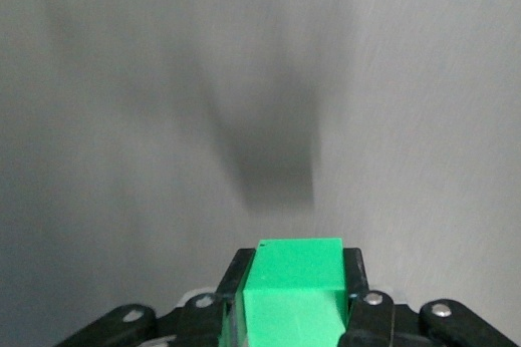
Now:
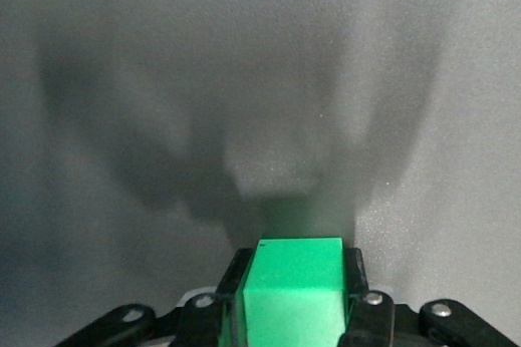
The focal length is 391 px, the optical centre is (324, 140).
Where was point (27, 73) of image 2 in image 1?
hidden
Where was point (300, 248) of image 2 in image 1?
moved
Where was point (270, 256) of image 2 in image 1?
moved
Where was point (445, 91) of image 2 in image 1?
hidden
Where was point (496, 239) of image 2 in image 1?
out of view
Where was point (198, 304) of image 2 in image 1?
on the gripper
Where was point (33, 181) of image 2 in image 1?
out of view
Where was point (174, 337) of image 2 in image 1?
on the gripper
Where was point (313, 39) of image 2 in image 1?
hidden
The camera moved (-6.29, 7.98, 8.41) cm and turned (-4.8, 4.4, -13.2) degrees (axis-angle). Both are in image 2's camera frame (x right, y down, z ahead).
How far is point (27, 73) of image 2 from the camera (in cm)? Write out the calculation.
Same point in image 1: hidden, so can't triangulate
Estimated depth ≈ 12.9 cm
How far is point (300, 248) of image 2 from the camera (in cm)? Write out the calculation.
Same point in image 1: it moved, so can't triangulate
Estimated depth ≈ 15.2 cm
